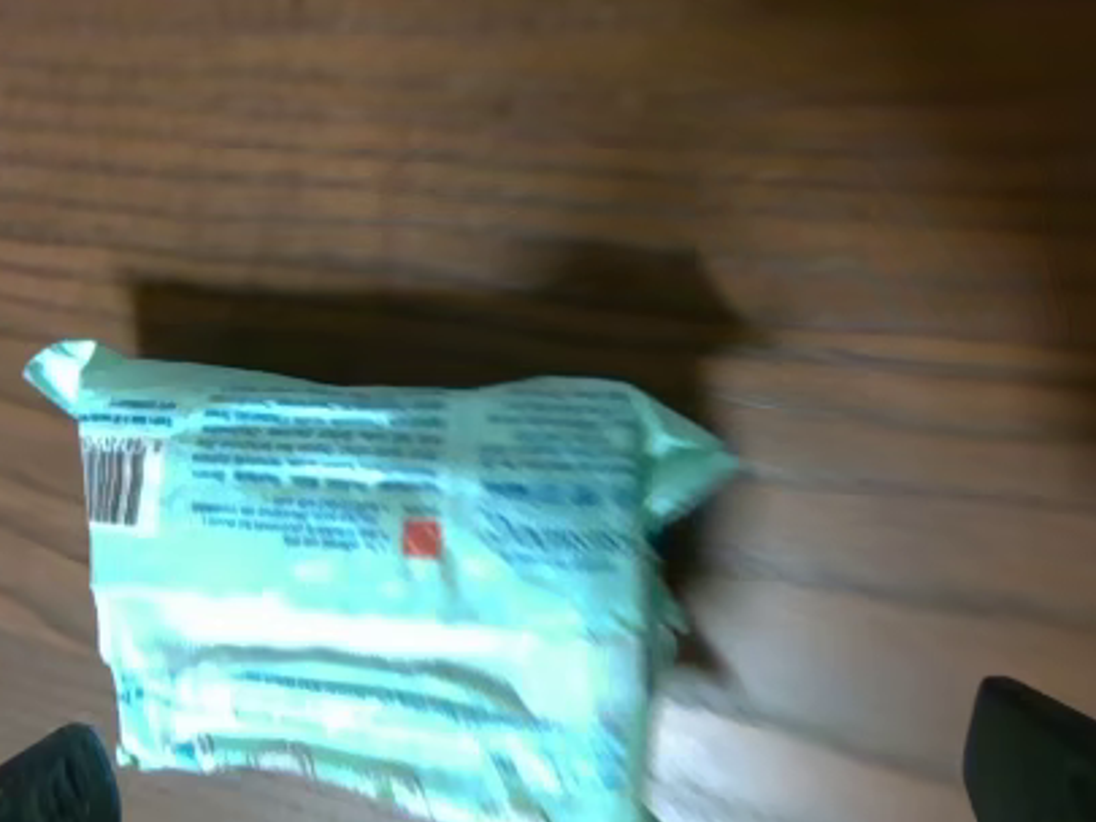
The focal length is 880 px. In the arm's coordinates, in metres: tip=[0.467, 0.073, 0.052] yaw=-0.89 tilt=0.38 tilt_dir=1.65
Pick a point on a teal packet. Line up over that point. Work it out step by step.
Teal packet: at (388, 609)
Going straight down, the gripper lands at: (572, 681)
Error right in the picture ~ -0.027 m
Error up in the picture ~ 0.006 m
Picture right, in the arm's axes = (cos(yaw), sin(yaw)) = (cos(-0.89), sin(-0.89)) = (0.629, -0.777)
Picture up, in the arm's axes = (-sin(yaw), cos(yaw)) = (0.777, 0.629)
Move = error right * picture right + error up * picture up = -0.027 * (0.629, -0.777) + 0.006 * (0.777, 0.629) = (-0.012, 0.025) m
New position = tip + move = (0.467, 0.073) + (-0.012, 0.025) = (0.455, 0.098) m
Length of the move = sqrt((-0.012)**2 + 0.025**2) = 0.028 m
Already lined up (within 0.02 m)? 0.028 >= 0.02, so no
